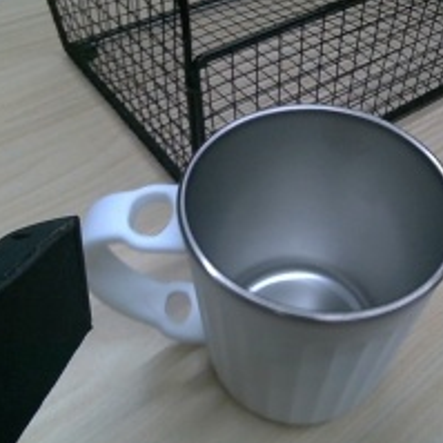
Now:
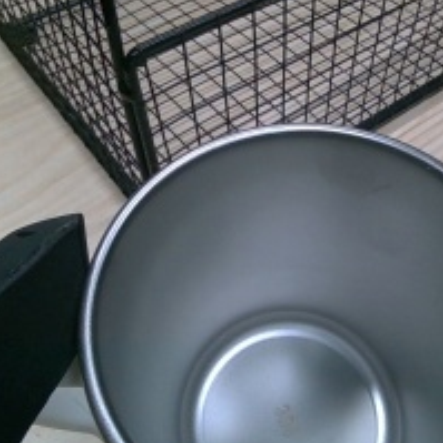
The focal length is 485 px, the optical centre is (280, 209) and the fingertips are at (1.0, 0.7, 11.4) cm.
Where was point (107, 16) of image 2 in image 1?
[184, 28]
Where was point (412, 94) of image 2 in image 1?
[401, 107]
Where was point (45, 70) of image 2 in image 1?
[106, 79]
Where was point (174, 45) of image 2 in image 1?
[225, 56]
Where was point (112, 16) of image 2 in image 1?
[186, 29]
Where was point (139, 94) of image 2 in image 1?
[198, 88]
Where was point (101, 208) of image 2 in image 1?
[152, 184]
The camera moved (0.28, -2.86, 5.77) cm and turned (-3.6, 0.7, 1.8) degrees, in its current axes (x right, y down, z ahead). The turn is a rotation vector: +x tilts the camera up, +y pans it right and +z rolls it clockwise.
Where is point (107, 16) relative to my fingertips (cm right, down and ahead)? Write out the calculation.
Same point in image 1: (184, 28)
Lens distortion: small
Corrected for the turn = (184, 28) rotated by (3.6, -0.7, -1.8) degrees = (169, -5)
Disparity in x = 169 - 107 = 62 px
Pixels from centre = 169 - 280 = -111 px
Depth = (focal length * move right - pixels from centre * move ahead) / disparity = (485 * 0.28 - (-111) * 5.77) / 62 = (135.8 - (-640.47)) / 62 = 776.27 / 62 = 12.5 cm
Right of the camera = (x - centre x) * depth / focal length = (107 - 280) * 12.5 / 485 = -4.5 cm
Down from the camera = (y - centre y) * depth / focal length = (16 - 209) * 12.5 / 485 = -5.0 cm
From the fingertips = (right, down, depth) - fingertips = (-4.5, -5.0, 12.5) - (1.0, 0.7, 11.4) = (-5.5, -5.7, 1.1) cm
Is that point where the fingertips would close? no
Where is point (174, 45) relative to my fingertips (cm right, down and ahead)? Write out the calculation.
Same point in image 1: (225, 56)
Lens distortion: small
Corrected for the turn = (225, 56) rotated by (3.6, -0.7, -1.8) degrees = (212, 23)
Disparity in x = 212 - 174 = 38 px
Pixels from centre = 212 - 280 = -68 px
Depth = (focal length * move right - pixels from centre * move ahead) / disparity = (485 * 0.28 - (-68) * 5.77) / 38 = (135.8 - (-392.36)) / 38 = 528.16 / 38 = 13.9 cm
Right of the camera = (x - centre x) * depth / focal length = (174 - 280) * 13.9 / 485 = -3.0 cm
Down from the camera = (y - centre y) * depth / focal length = (45 - 209) * 13.9 / 485 = -4.7 cm
From the fingertips = (right, down, depth) - fingertips = (-3.0, -4.7, 13.9) - (1.0, 0.7, 11.4) = (-4.0, -5.4, 2.5) cm
Is that point where the fingertips would close? no
